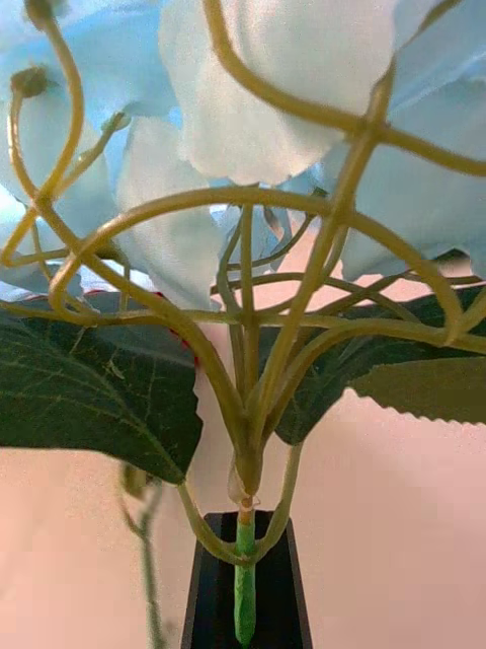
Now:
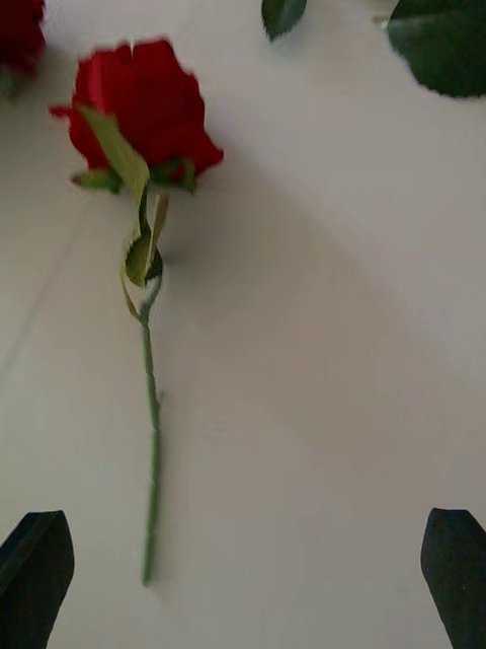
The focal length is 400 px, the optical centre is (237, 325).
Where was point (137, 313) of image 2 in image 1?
[136, 526]
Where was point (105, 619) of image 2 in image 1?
out of view
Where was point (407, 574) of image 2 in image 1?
out of view
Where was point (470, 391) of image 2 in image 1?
out of view
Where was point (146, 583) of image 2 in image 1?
out of view
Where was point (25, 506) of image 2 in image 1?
out of view
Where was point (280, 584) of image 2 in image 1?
out of view
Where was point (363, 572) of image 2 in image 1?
out of view
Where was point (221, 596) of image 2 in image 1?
out of view
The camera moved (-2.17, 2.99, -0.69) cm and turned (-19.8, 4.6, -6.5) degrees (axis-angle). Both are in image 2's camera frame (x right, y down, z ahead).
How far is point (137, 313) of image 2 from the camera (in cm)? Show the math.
Same point in image 1: (136, 526)
Lens distortion: small
Corrected for the turn = (136, 526) rotated by (19.8, -4.6, 6.5) degrees = (99, 363)
Shift in y = 363 - 313 = 50 px
Pixels from centre = 363 - 325 = 38 px
Depth = (focal length * move down - pixels from centre * move ahead) / shift = (400 * 2.99 - 38 * (-0.69)) / 50 = (1196 - (-26.22)) / 50 = 1222.22 / 50 = 24.4 cm
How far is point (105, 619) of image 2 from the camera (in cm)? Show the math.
Same point in image 1: out of view, so can't triangulate
Depth by eye: about 24.6 cm
